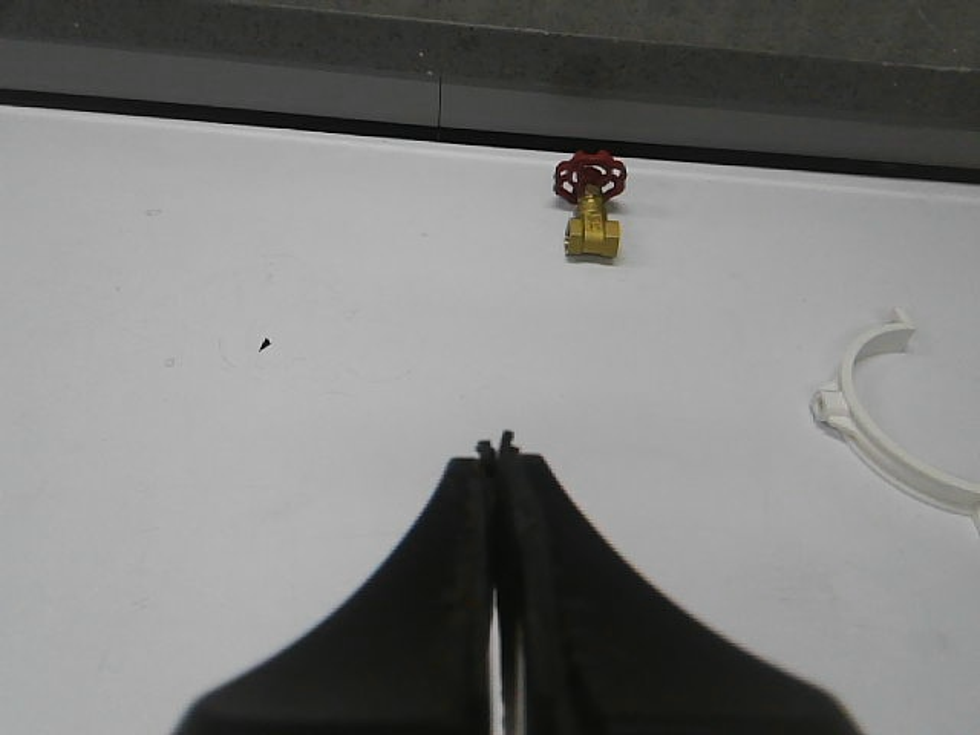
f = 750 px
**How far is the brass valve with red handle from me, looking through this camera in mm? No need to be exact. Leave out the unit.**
526

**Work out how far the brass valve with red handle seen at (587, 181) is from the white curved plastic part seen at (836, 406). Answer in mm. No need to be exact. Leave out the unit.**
221

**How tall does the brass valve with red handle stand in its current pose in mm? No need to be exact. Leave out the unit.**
42

